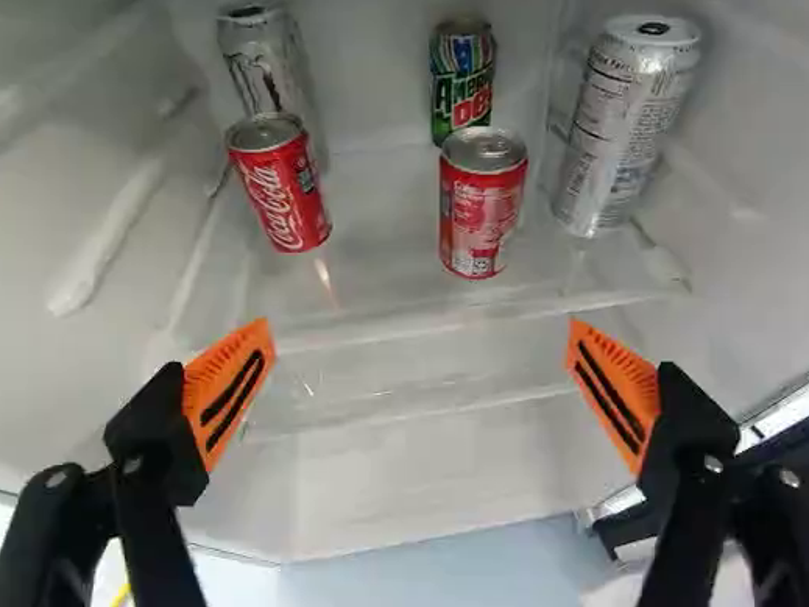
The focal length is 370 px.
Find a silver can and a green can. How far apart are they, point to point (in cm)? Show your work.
Silver can: at (646, 55), depth ≈ 21.6 cm
Green can: at (462, 42), depth ≈ 33.8 cm
Offset across the image ≈ 12.0 cm
Depth offset = 33.8 - 21.6 = 12.2 cm
Total distance = √(offset across the image² + depth offset²) = √(12.0² + 12.2²) = 17.1 cm
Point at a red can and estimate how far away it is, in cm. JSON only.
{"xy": [268, 144], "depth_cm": 25.8}
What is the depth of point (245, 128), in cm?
27.4
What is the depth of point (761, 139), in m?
0.207
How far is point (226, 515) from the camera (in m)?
0.344
